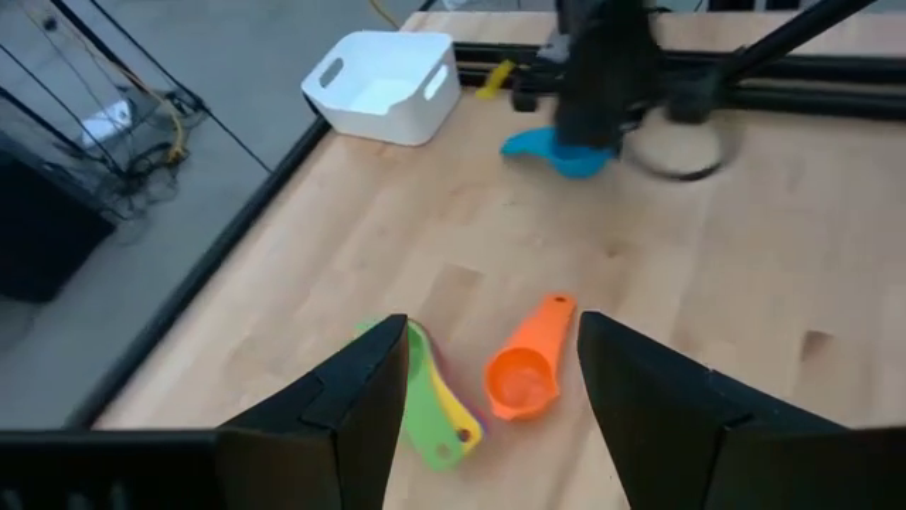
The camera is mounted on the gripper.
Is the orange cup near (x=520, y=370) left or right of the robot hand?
right
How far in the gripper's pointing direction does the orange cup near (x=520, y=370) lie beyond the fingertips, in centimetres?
25.2 centimetres
